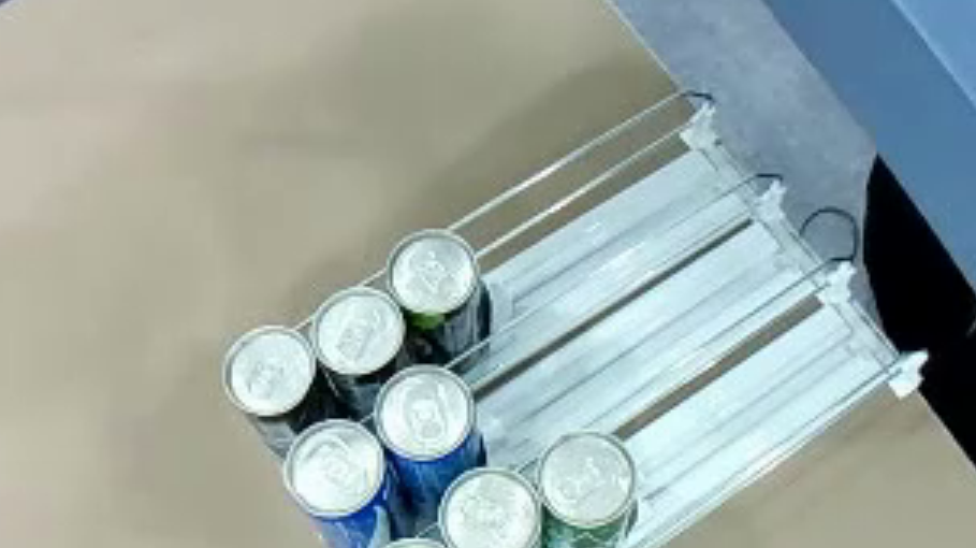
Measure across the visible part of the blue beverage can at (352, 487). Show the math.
Physical span ≈ 4.6 cm
Endpoints: (312, 517), (385, 464)
Span in pixels = √((385 - 312)² + (517 - 464)²) = 90 px
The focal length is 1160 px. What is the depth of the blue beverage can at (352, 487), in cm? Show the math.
Distance = focal length · physical span / span in pixels = 1160 · 4.6 / 90 = 59.3 cm
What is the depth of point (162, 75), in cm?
82.5
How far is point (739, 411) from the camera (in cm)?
74.3
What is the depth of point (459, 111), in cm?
82.2
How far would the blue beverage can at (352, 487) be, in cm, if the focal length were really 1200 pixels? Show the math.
Distance = focal length · physical span / span in pixels = 1200 · 4.6 / 90 = 61.3 cm
